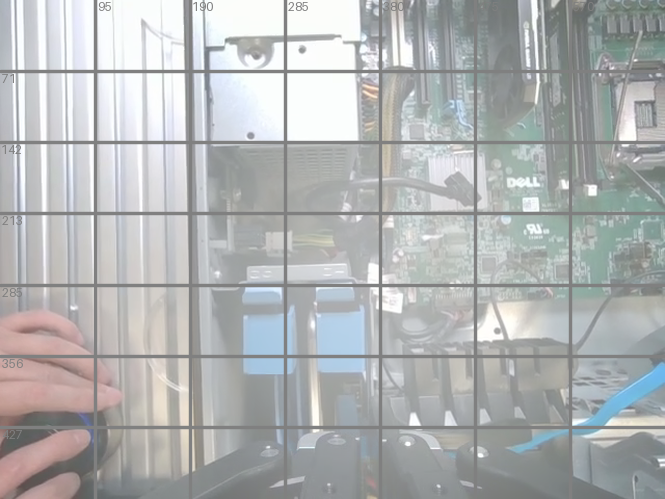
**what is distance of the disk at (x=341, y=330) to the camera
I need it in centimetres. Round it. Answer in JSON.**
{"answer_cm": 18}

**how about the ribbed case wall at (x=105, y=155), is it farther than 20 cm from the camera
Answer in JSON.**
{"answer": true}

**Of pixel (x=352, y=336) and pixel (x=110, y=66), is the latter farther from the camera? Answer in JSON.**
{"answer": true}

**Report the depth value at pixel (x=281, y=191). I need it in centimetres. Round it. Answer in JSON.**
{"answer_cm": 27}

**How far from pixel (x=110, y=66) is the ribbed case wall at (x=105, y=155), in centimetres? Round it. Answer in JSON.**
{"answer_cm": 8}

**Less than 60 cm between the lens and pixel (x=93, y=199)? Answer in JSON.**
{"answer": true}

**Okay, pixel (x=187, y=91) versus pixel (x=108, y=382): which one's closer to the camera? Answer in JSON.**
{"answer": "pixel (x=187, y=91)"}

